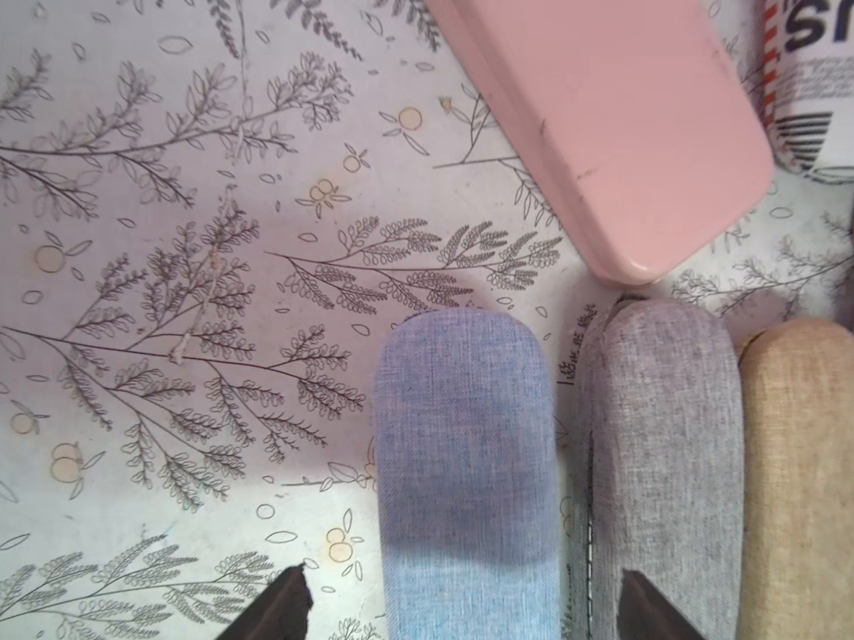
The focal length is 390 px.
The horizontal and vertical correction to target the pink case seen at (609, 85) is 4.4 centimetres right and 10.5 centimetres up.
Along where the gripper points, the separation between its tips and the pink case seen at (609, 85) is 8.9 centimetres.
